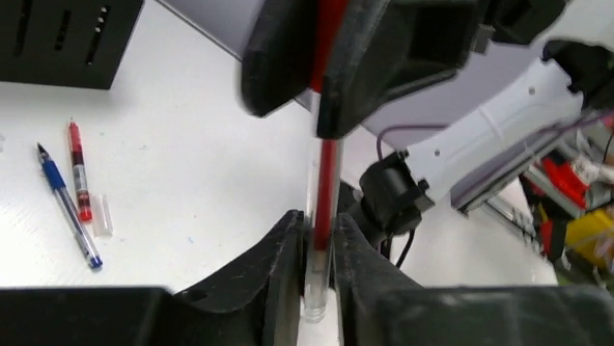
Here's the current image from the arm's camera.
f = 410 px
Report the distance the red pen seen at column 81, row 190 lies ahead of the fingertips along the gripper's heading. 14.2 cm along the approach axis.
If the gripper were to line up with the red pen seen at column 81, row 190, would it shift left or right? Left, that's it.
